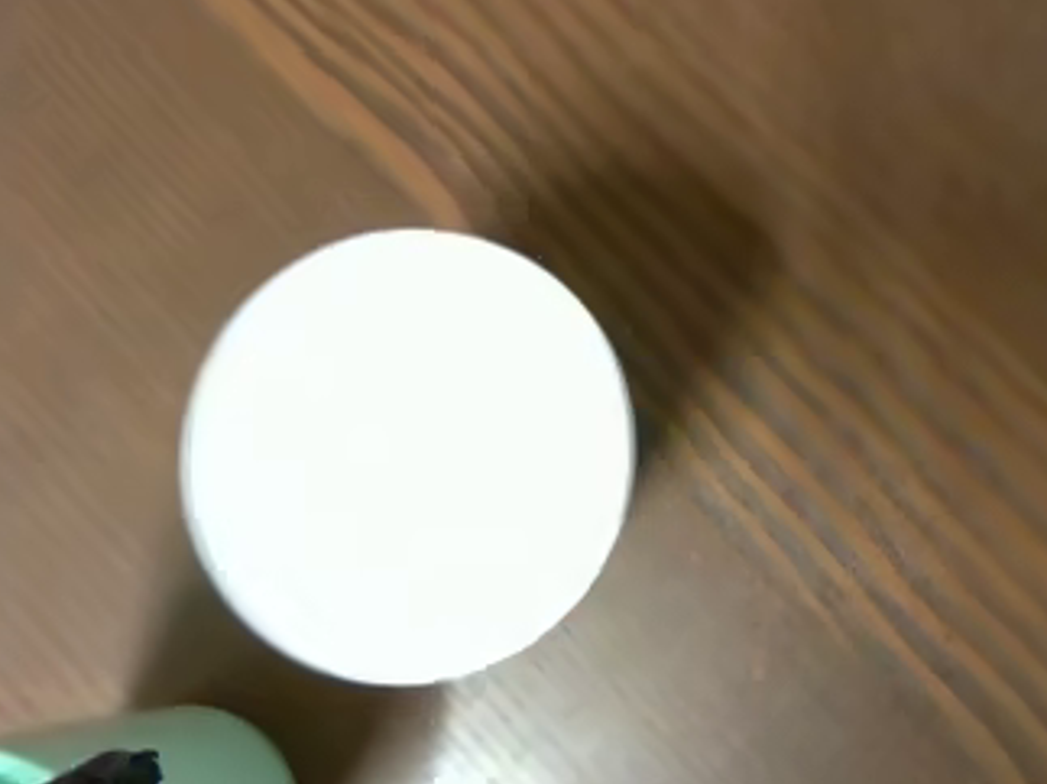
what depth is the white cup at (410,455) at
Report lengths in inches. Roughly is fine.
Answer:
~7 in
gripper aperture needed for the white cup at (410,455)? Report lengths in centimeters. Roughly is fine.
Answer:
~8 cm
